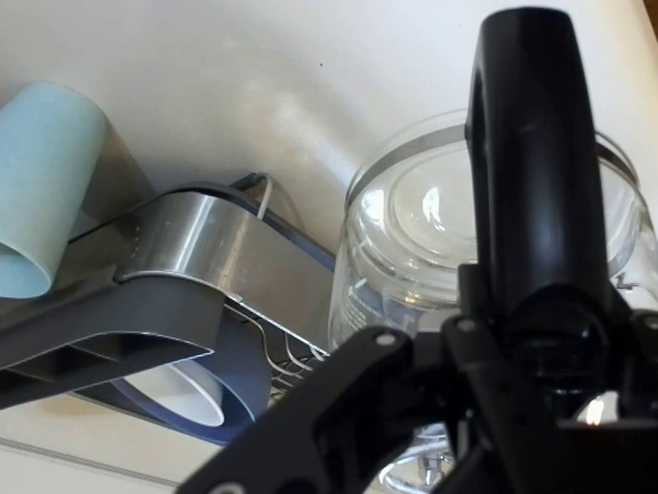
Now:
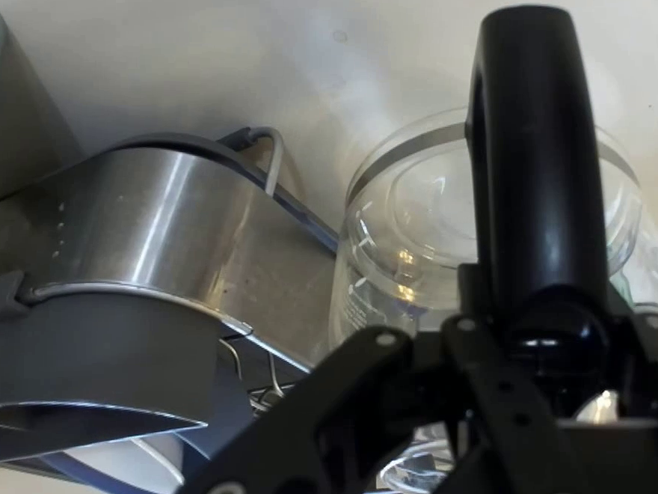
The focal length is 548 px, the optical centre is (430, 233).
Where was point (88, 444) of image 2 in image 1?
[153, 367]
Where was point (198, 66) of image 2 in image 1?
[219, 139]
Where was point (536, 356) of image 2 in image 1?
moved
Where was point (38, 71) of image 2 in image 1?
[127, 146]
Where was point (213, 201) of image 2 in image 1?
[222, 223]
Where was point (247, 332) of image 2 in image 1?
[239, 300]
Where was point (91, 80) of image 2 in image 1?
[158, 150]
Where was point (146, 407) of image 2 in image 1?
[178, 337]
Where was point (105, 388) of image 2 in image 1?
[156, 326]
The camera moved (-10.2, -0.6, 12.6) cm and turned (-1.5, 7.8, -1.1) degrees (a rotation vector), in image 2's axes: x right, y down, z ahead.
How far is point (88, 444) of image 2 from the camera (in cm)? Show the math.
In image 1: (153, 367)
Lens distortion: small
Corrected for the turn = (153, 367) rotated by (1.5, -7.8, 1.1) degrees = (51, 356)
Shift in y = 356 − 444 = -88 px
Pixels from centre = 356 − 233 = 123 px
Depth = (focal length × move down − pixels from centre × move ahead) ÷ shift = (548 × (-0.6) − 123 × 12.6) ÷ (-88) = (-328.8 − 1549.8) ÷ (-88) = -1878.6 ÷ (-88) = 21.3 cm
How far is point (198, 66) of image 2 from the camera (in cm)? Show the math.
In image 1: (219, 139)
Lens distortion: small
Corrected for the turn = (219, 139) rotated by (1.5, -7.8, 1.1) degrees = (129, 112)
Shift in x = 129 − 198 = -69 px
Pixels from centre = 129 − 430 = -301 px
Depth = (focal length × move right − pixels from centre × move ahead) ÷ shift = (548 × (-10.2) − (-301) × 12.6) ÷ (-69) = (-5589.6 − (-3792.6)) ÷ (-69) = -1797 ÷ (-69) = 26.0 cm
